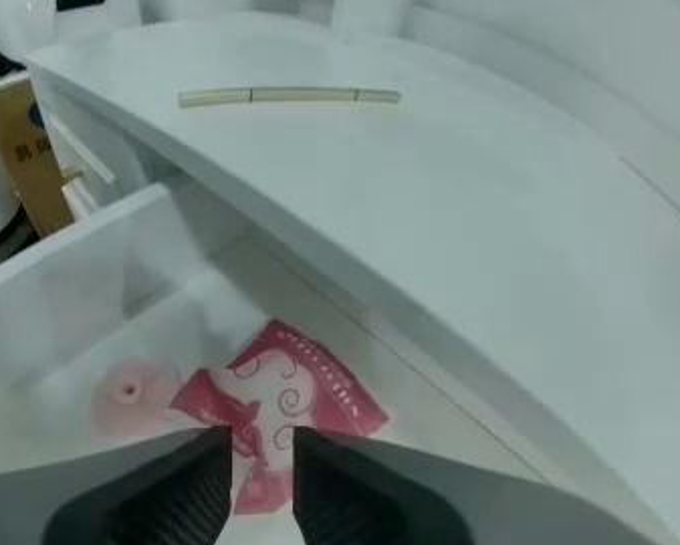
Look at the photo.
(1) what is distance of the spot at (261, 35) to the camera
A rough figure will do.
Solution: 33 centimetres
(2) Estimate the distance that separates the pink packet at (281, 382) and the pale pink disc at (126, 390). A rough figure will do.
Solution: 10 centimetres
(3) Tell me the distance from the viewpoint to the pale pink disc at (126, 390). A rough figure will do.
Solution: 15 centimetres
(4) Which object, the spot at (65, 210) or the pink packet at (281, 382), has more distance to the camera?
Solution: the spot at (65, 210)
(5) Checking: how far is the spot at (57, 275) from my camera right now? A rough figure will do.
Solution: 12 centimetres
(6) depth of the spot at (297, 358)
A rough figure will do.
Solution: 18 centimetres
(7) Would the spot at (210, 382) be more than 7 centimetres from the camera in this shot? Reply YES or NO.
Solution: YES
